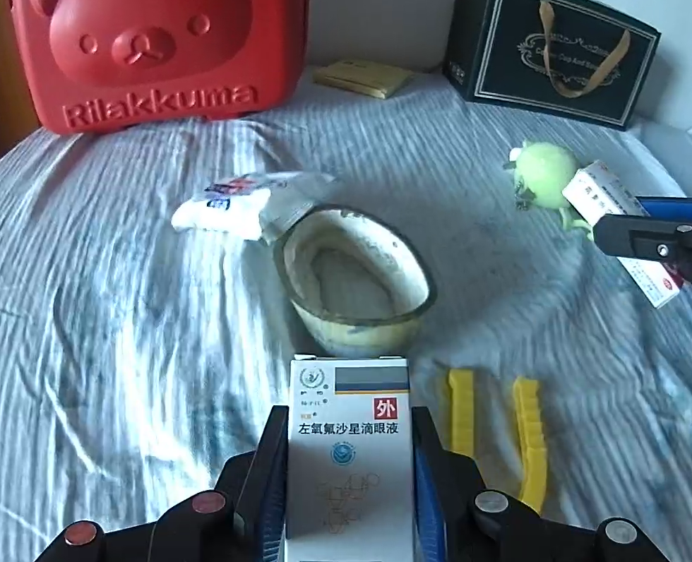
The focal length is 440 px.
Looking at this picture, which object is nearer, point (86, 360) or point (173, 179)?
point (86, 360)

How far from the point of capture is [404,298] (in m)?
0.26

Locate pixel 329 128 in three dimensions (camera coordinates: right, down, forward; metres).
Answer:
(-0.017, -0.158, 0.431)

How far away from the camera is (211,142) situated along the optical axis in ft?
1.31

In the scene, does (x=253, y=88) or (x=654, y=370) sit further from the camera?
(x=253, y=88)

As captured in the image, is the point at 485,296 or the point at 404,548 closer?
the point at 404,548

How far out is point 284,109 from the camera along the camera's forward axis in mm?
457

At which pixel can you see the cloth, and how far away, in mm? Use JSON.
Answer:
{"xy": [7, 389], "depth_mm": 204}

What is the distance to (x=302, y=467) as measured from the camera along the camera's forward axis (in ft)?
0.32

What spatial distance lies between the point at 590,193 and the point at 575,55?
1.431ft

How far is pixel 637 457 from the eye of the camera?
20.4 centimetres

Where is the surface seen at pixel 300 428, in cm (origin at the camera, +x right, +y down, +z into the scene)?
(-1.1, 3.6, 10.1)

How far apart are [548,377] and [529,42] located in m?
0.43

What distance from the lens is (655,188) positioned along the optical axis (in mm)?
437

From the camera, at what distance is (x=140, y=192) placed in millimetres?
340

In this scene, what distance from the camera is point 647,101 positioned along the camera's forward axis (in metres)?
0.63

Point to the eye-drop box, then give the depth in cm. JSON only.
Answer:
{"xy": [349, 459], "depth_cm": 9.7}

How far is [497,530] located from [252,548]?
0.04m

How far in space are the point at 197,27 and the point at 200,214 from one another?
0.603 ft
